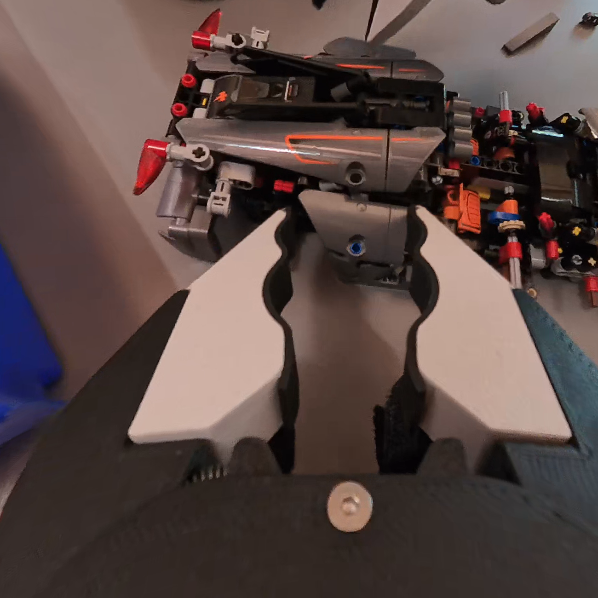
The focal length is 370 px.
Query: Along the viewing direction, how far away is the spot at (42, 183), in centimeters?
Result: 19.9 cm
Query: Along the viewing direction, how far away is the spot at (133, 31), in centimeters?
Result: 21.9 cm
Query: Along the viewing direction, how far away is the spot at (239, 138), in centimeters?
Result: 14.4 cm
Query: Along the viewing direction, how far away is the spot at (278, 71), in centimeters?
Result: 15.0 cm
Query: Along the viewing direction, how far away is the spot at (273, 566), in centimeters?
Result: 5.0 cm
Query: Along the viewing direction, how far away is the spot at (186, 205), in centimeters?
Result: 15.8 cm
